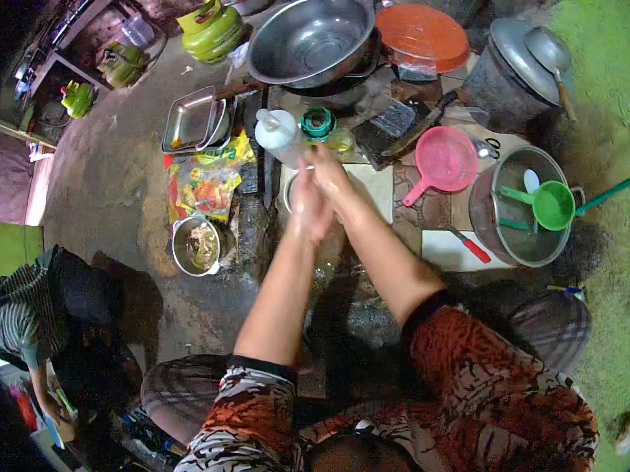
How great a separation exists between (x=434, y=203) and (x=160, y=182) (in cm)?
97.1

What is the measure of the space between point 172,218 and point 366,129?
720mm

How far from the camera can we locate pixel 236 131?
695 millimetres

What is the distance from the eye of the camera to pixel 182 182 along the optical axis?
72.2cm

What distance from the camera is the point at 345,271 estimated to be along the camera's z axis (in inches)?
30.39

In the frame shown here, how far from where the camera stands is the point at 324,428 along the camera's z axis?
0.229 m

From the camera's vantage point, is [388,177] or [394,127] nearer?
[394,127]

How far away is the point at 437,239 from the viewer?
0.743 metres

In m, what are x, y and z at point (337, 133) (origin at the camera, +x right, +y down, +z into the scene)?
(0.064, -0.323, 0.718)

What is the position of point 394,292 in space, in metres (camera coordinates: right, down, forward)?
(0.115, 0.084, 0.336)

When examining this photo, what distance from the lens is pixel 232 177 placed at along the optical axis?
698 mm

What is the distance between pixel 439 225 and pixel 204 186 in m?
0.761

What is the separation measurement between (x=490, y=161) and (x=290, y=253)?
0.727m

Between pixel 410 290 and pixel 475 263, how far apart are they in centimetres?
52.2

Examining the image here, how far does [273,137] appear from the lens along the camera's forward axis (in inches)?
21.03

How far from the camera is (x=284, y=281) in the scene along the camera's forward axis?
0.363 m

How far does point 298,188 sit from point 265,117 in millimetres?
220

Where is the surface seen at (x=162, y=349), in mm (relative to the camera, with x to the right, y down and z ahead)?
(-626, 450, 756)

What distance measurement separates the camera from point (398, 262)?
1.102 feet
